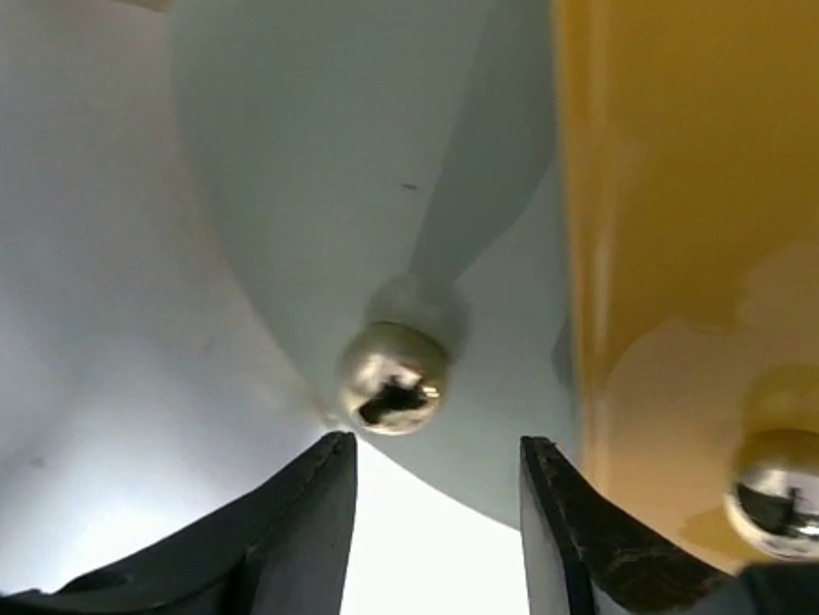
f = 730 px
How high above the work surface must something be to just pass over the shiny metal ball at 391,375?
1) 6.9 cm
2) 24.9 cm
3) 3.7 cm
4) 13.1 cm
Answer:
1
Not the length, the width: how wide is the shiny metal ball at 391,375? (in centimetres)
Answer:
2.1 cm.
